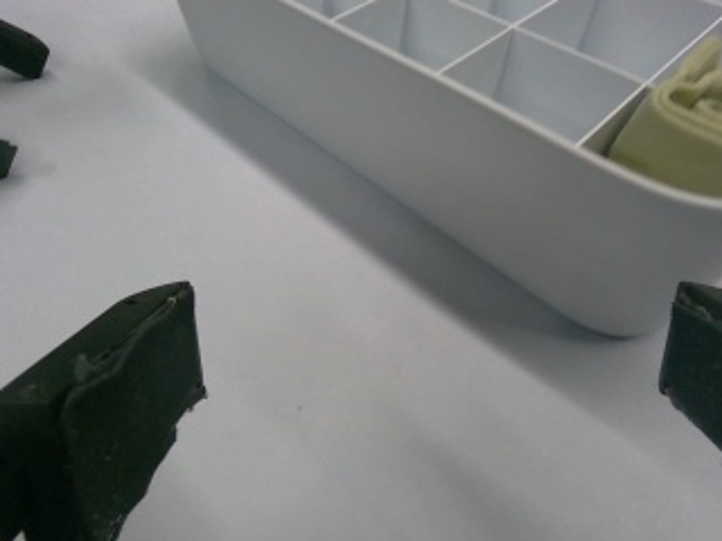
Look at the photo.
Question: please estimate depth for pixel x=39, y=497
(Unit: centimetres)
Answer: about 6.1 centimetres

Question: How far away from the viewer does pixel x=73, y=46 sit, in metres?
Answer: about 0.319 metres

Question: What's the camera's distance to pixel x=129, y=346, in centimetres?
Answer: about 7.1 centimetres

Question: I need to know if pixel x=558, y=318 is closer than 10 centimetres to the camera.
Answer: no

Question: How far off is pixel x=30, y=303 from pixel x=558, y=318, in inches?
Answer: about 8.4 inches

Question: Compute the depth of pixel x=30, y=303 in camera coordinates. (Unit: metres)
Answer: about 0.207 metres

